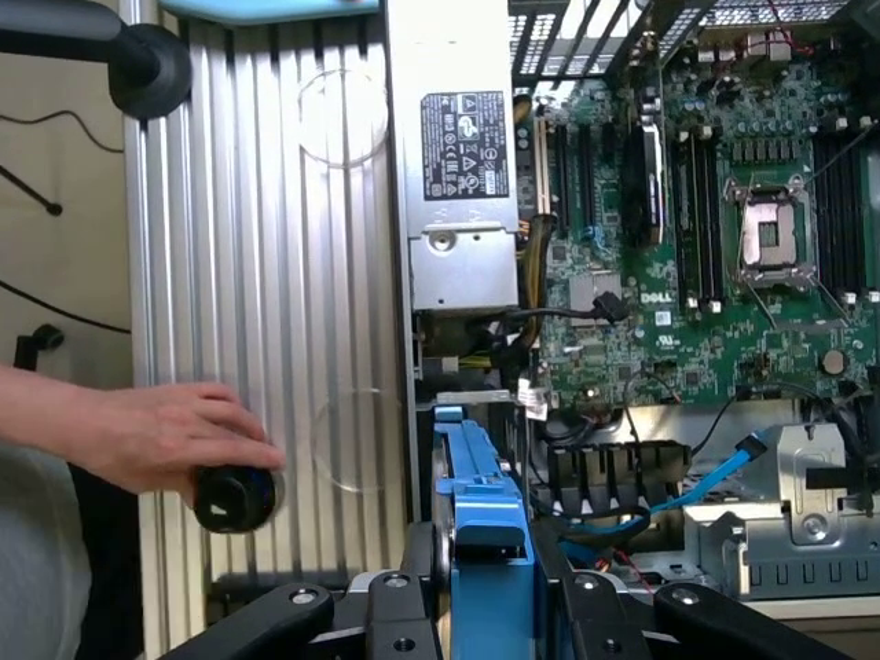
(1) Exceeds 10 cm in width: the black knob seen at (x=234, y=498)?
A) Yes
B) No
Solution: B)
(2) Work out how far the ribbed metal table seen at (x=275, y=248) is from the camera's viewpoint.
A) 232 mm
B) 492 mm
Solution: B)
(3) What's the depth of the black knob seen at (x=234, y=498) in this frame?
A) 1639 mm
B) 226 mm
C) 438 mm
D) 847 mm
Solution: C)
